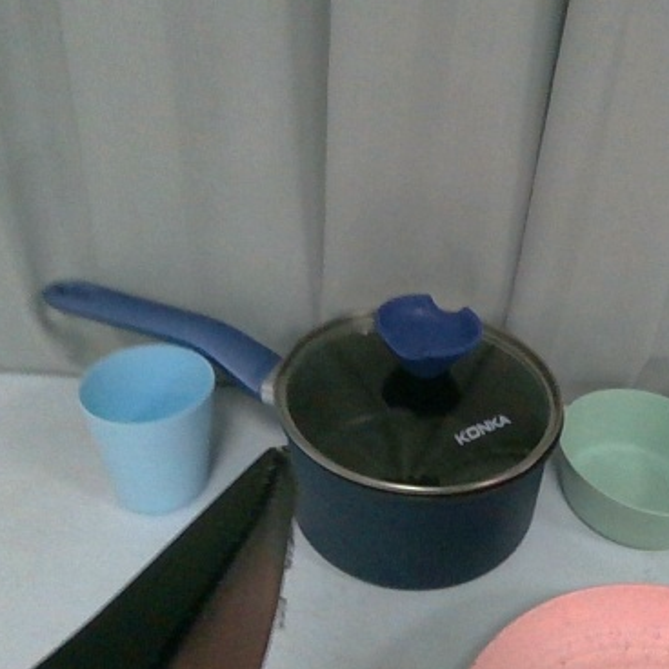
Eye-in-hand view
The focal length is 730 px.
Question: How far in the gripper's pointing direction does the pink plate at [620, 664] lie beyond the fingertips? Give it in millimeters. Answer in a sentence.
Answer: Along the tool axis, the pink plate at [620, 664] sits beyond the tool tip by 149 millimeters.

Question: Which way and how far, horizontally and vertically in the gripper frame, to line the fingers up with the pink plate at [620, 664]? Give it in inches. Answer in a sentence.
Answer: The in-plane displacement from the gripper axis to the pink plate at [620, 664] amounts to 3.5 inches to the right and 10.9 inches down.

